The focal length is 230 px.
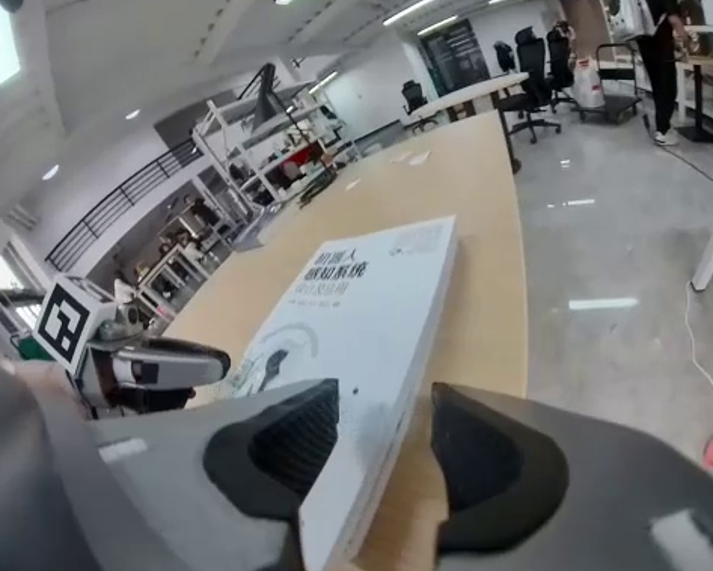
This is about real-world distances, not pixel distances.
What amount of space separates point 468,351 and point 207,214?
298.01 inches

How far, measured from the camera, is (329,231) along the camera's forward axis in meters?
0.435

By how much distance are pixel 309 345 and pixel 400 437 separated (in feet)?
0.331

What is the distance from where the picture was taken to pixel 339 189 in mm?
648

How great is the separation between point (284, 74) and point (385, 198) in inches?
172.02

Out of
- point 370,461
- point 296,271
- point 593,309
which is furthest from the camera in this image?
point 593,309

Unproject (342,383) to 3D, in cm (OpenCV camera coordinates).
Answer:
(-0.9, 6.3, 14.2)

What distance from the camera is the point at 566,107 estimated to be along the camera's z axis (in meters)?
1.896

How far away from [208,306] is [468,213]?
0.628 m

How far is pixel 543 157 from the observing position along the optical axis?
4.725ft

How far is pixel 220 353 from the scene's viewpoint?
0.740 ft

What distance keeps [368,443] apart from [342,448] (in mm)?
16

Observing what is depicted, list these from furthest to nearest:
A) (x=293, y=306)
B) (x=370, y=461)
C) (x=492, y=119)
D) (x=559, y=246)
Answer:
(x=559, y=246) → (x=492, y=119) → (x=293, y=306) → (x=370, y=461)

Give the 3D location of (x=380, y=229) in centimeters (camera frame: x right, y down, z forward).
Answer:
(3.4, -8.1, 32.2)

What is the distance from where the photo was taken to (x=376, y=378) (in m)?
0.132

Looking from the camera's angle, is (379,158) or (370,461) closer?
(370,461)

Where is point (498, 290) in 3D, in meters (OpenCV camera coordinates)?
(0.105, 0.004, 0.151)

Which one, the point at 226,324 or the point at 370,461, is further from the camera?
the point at 226,324

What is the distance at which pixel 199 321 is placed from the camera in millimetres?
524

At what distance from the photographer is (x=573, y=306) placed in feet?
2.239

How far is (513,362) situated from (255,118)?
36.24 inches

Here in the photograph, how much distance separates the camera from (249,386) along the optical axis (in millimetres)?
193

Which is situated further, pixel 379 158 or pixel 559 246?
pixel 559 246
